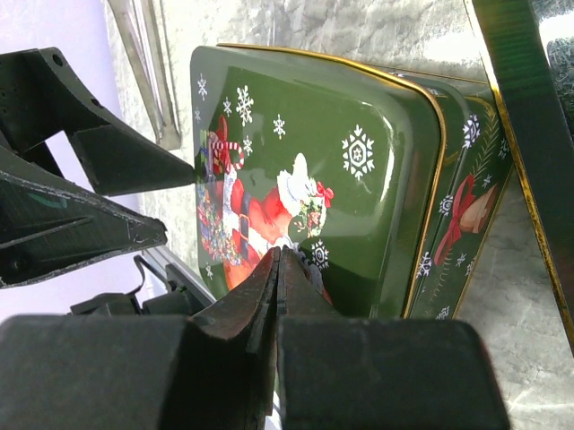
So how far away from us is the spot at pixel x=146, y=262 in this picture in m? Number only.
0.64

Which is the more distant of the spot at pixel x=518, y=392 and the spot at pixel x=91, y=107?
spot at pixel x=91, y=107

distance from camera to the spot at pixel x=557, y=403 in m? Number only.
0.14

Quick sanity check: the spot at pixel x=491, y=356 more than 0.07 m out from the camera? Answer yes or no.
yes

Which of these two is further from the camera: the spot at pixel x=428, y=116, the spot at pixel x=200, y=123?
spot at pixel x=200, y=123

Determine the distance from the spot at pixel x=200, y=123 to the spot at pixel x=146, y=262. (Unit: m) Number only.
0.50

I'm wondering how far the spot at pixel x=557, y=403 is from the spot at pixel x=491, y=356. (Unit: m) Number only.
0.03

